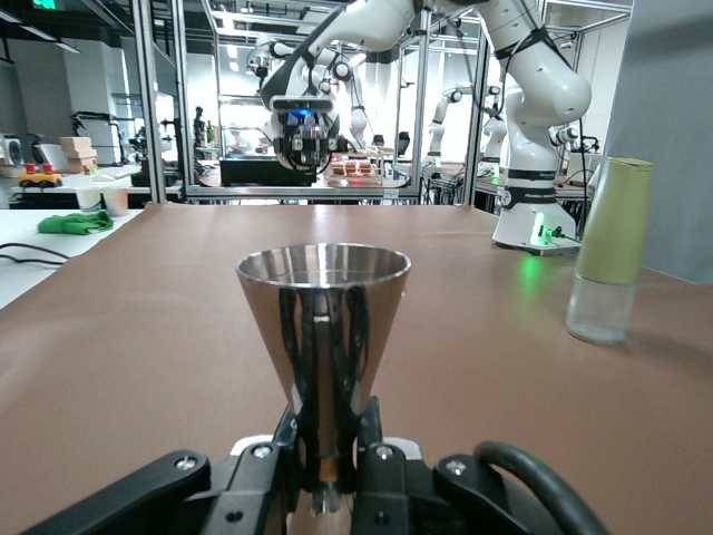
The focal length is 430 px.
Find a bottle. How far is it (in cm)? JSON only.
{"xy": [607, 270], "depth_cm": 53.8}
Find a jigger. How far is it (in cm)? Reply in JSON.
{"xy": [323, 300], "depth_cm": 10.4}
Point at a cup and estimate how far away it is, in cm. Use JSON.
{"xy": [115, 195], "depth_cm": 133.7}
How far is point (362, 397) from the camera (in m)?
0.13
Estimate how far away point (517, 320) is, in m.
0.63
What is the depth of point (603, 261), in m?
0.54
